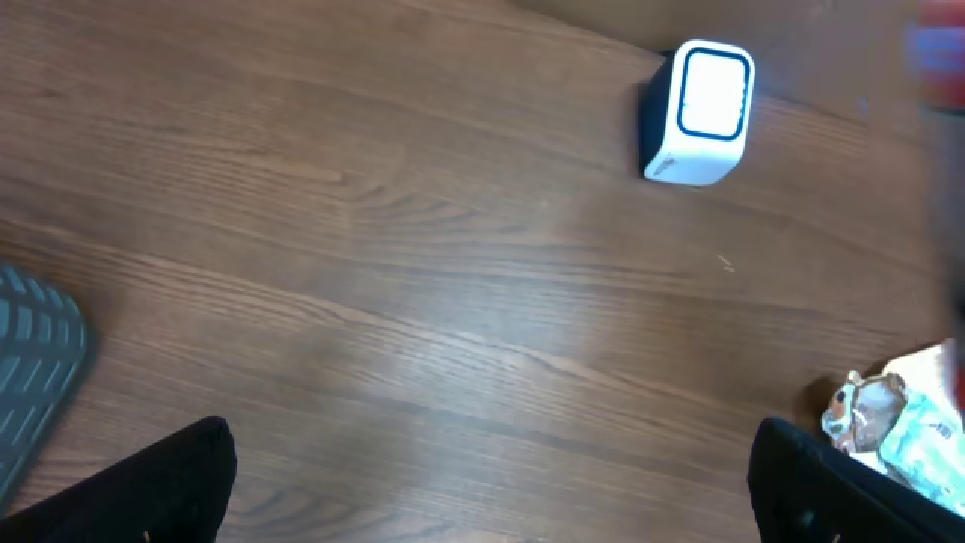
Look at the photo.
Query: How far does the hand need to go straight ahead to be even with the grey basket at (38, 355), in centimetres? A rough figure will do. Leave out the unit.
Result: 19
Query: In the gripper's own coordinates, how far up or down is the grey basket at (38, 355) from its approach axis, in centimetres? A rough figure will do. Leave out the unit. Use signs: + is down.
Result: 12
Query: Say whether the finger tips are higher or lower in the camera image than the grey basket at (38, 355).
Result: lower
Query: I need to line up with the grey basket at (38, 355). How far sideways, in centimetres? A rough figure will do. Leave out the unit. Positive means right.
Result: -30
